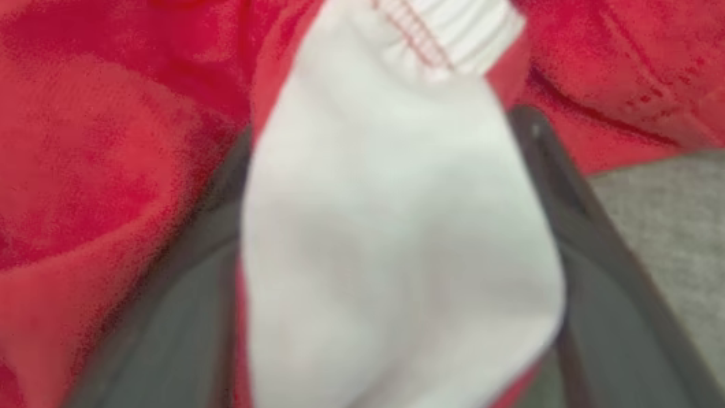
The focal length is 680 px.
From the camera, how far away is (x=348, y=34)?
90mm

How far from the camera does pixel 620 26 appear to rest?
0.343 ft

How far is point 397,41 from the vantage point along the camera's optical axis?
3.61 inches

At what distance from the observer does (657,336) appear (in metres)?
0.070

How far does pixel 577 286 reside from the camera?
0.256ft

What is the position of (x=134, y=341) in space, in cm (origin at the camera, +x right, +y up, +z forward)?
(-2.3, -1.4, 7.4)

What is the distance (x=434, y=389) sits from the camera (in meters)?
0.083

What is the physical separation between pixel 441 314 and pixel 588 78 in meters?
0.051

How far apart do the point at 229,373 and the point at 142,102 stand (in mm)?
41

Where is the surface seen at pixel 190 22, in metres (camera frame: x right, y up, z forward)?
(-0.028, 0.029, 0.107)

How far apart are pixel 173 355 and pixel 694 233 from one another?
3.11 inches

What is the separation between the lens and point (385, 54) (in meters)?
0.091

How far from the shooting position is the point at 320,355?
0.083 meters

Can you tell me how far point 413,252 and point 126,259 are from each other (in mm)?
34

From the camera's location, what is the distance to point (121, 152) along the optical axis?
94mm

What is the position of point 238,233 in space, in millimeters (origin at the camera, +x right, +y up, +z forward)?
(-15, -3, 85)

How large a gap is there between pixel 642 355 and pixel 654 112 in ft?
0.174
